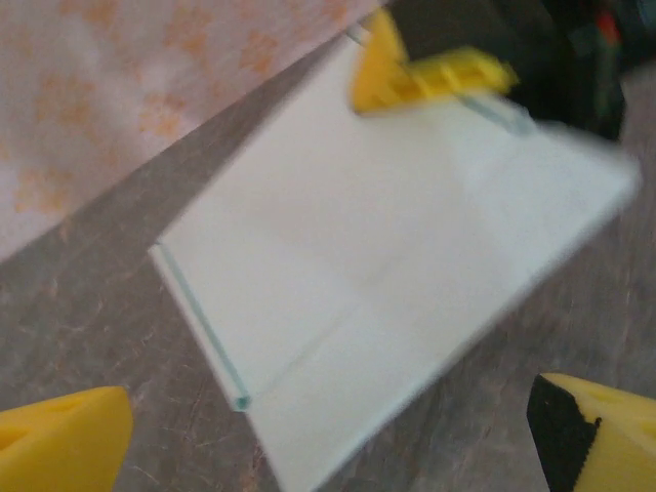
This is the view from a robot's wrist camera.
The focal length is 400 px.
For this image, determine the depth of the box seen at [390, 246]. Roughly is fine. Tell me briefly. In camera coordinates, the box seen at [390, 246] has a depth of 151 millimeters.
How far off is pixel [209, 265] from whoever took this picture? Roughly is fine. Tell me briefly. Relative to the camera, pixel [209, 265] sits at a depth of 190 millimeters.
Does the camera see pixel [596, 447] at a greater distance than pixel [622, 331]? Write 1 for yes and 0 for no. 0
Which one is closer to the lens, pixel [89, 246] or pixel [630, 418], in this image? Tell me briefly. In the comparison between pixel [89, 246] and pixel [630, 418], the closer to the camera is pixel [630, 418].
How far into the scene is pixel [405, 70], counting from the camera? Roughly is fine. Tell me briefly. Pixel [405, 70] appears at a camera distance of 143 millimeters.
